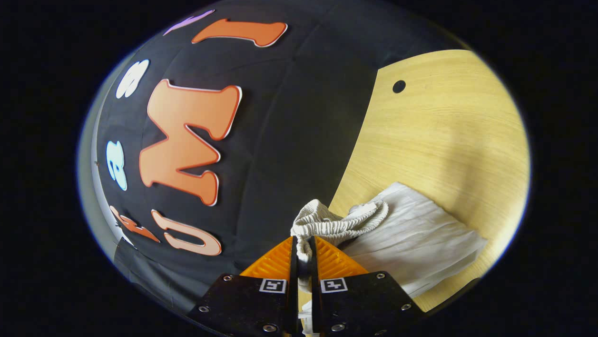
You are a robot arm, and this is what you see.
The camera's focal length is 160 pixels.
(1) point (235, 117) or point (356, 197) nearer to camera
Answer in a sentence.
Solution: For point (235, 117) versus point (356, 197), closer to the camera is point (235, 117).
(2) How far would I have to move to get from point (198, 122) to point (218, 182) in a straight line? Answer in a sentence.
Solution: The distance separating point (198, 122) and point (218, 182) is roughly 19.8cm.
(3) How much extra depth does point (291, 116) have over point (198, 122)? Answer in a sentence.
Solution: The offset in depth of point (291, 116) relative to point (198, 122) is 7.9cm.
